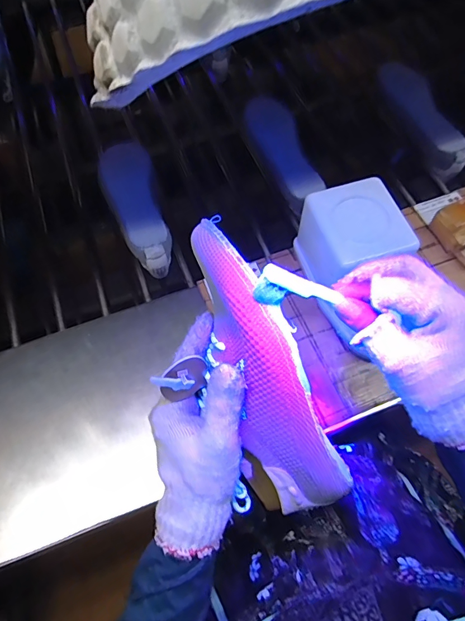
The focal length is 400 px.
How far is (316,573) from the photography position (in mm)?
373

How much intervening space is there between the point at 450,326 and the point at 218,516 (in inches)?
8.33

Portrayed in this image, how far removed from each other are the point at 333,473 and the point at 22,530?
0.333 metres

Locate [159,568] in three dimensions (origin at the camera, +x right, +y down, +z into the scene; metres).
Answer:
(-0.054, 0.192, 0.300)

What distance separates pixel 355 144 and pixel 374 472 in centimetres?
58.0

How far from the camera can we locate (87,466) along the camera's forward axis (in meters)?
0.445

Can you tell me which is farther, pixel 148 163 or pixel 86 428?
pixel 148 163

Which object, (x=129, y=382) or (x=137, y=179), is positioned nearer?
(x=129, y=382)

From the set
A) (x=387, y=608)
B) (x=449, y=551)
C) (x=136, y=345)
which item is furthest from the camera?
(x=136, y=345)

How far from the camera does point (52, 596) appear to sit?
1071 millimetres

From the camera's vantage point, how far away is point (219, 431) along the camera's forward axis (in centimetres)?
27.9

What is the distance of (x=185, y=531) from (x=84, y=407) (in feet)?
0.775

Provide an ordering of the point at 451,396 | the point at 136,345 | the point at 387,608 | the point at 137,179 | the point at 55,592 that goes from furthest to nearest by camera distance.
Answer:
the point at 55,592 > the point at 137,179 > the point at 136,345 > the point at 451,396 > the point at 387,608

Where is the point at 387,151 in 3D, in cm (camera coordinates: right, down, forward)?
(29.6, -30.4, 77.2)

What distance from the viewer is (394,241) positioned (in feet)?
1.425

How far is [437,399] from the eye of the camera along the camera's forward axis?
274mm

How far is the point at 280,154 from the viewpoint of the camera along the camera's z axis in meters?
0.646

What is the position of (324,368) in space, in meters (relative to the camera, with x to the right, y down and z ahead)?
(0.110, 0.069, 0.480)

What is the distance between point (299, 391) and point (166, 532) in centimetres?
14.5

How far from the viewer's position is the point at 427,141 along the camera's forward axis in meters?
0.674

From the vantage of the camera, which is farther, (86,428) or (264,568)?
(86,428)

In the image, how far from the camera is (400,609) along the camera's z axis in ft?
0.768

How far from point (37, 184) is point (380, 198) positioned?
27.06 inches
